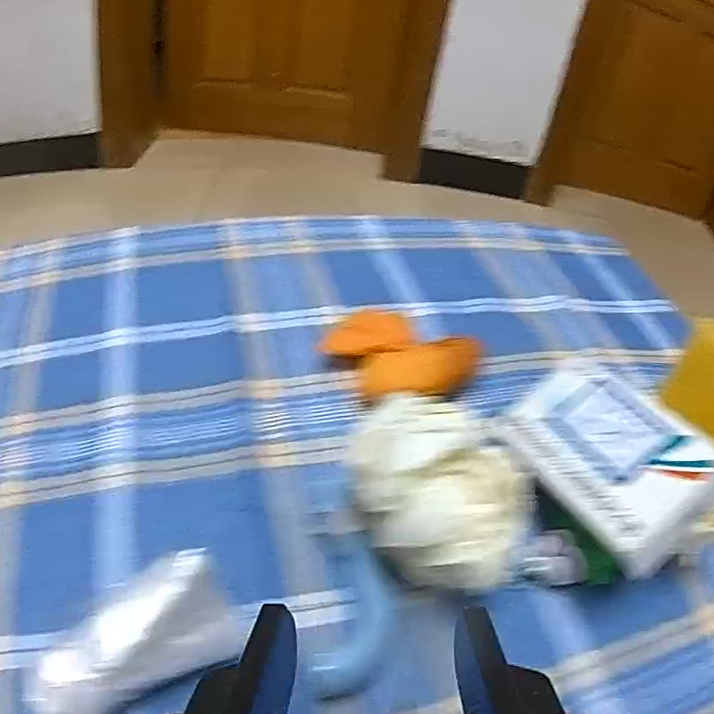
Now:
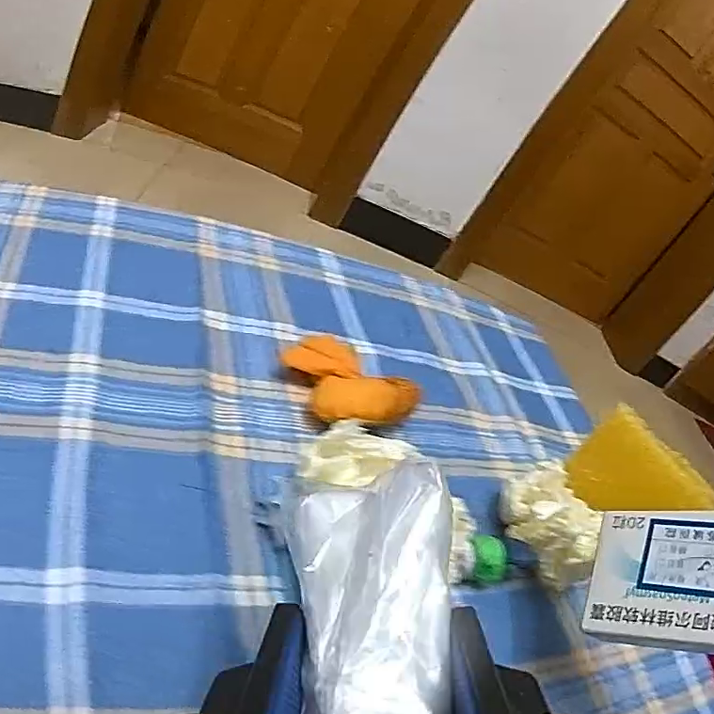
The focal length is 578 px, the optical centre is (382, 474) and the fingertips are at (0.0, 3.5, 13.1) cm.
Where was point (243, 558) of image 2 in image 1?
[299, 576]
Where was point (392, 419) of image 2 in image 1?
[452, 383]
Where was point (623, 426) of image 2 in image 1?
[711, 342]
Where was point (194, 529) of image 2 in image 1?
[245, 553]
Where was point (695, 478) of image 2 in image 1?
out of view
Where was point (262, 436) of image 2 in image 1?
[314, 436]
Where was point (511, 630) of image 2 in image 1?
[626, 600]
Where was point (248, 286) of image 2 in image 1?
[283, 277]
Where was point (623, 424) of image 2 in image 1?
[710, 340]
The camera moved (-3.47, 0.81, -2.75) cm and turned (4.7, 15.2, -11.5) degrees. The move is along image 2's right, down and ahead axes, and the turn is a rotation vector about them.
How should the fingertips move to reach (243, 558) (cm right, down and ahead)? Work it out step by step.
Same point in image 1: (299, 576)
Lens distortion: small
With the camera's turn undone = (299, 576) rotated by (-4.7, -15.2, 11.5) degrees = (104, 599)
Disparity in x = 104 - 243 = -139 px
Pixels from centre = 104 - 382 = -278 px
Depth = (focal length * move right - pixels from centre * move ahead) / disparity = (578 * (-3.47) - (-278) * (-2.75)) / (-139) = (-2005.66 - 764.5) / (-139) = -2770.16 / (-139) = 19.9 cm
Right of the camera ≈ -4.9 cm
Down from the camera ≈ 3.0 cm
Offset = (right, down, depth) - fingertips = (-4.9, 3.0, 19.9) - (0.0, 3.5, 13.1) = (-4.9, -0.5, 6.8) cm
If I closed now, would that point be between the fingertips? no
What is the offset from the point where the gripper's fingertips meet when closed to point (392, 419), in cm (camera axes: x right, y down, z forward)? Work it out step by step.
Same point in image 1: (452, 383)
Lens distortion: small
With the camera's turn undone = (452, 383) rotated by (-4.7, -15.2, 11.5) degrees = (311, 431)
Disparity in x = 311 - 392 = -81 px
Pixels from centre = 311 - 382 = -71 px
Depth = (focal length * move right - pixels from centre * move ahead) / disparity = (578 * (-3.47) - (-71) * (-2.75)) / (-81) = (-2005.66 - 195.25) / (-81) = -2200.91 / (-81) = 27.2 cm
Right of the camera = (x - centre x) * depth / focal length = (392 - 382) * 27.2 / 578 = 0.5 cm
Down from the camera = (y - centre y) * depth / focal length = (419 - 474) * 27.2 / 578 = -2.6 cm
Offset = (right, down, depth) - fingertips = (0.5, -2.6, 27.2) - (0.0, 3.5, 13.1) = (0.5, -6.1, 14.1) cm
If I closed now, would that point be between the fingertips? no
